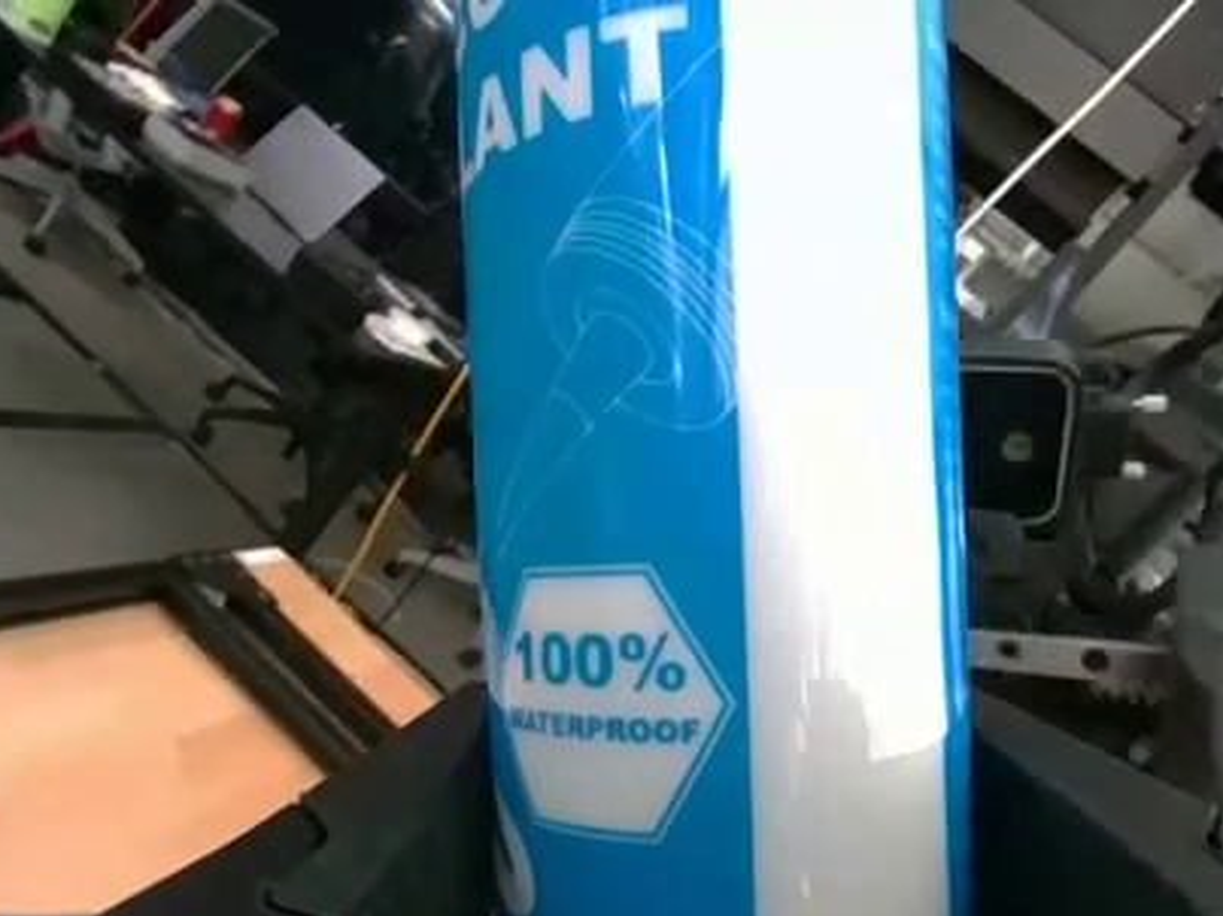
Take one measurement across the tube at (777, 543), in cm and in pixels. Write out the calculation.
Actual span: about 4.2 cm
Opposite edges: (482, 555), (964, 536)
Span in pixels = sqrt((964 - 482)^2 + (555 - 536)^2) = 482 px
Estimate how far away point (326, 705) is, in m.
0.694
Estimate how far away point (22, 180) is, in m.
3.920
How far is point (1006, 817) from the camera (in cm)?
7.9
